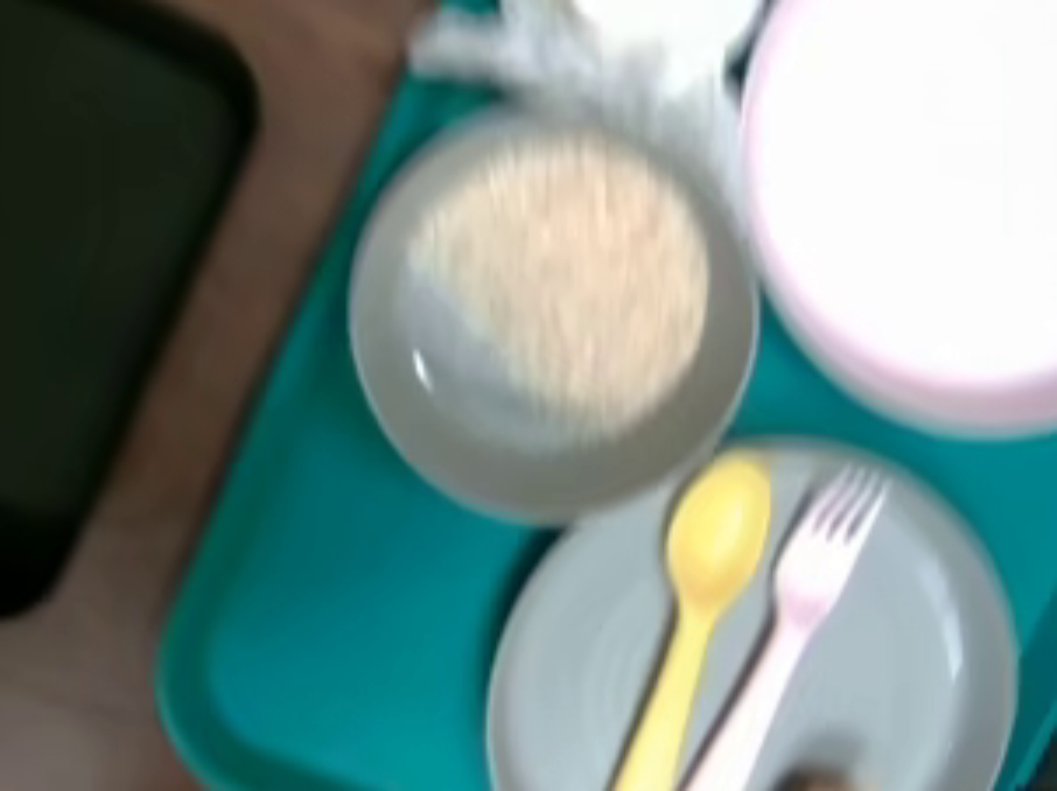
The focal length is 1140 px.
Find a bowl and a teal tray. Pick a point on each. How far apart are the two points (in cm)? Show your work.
Bowl: pixel (516, 467), depth ~ 36.5 cm
Teal tray: pixel (355, 579), depth ~ 38.4 cm
Gap in the image plane ~ 6.6 cm
Depth gap = 38.4 - 36.5 = 1.9 cm
Distance = sqrt(gap in the image plane**2 + depth gap**2) = sqrt(6.6**2 + 1.9**2) = 6.9 cm
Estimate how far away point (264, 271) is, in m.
0.367
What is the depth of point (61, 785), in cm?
38.4
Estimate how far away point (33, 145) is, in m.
0.352
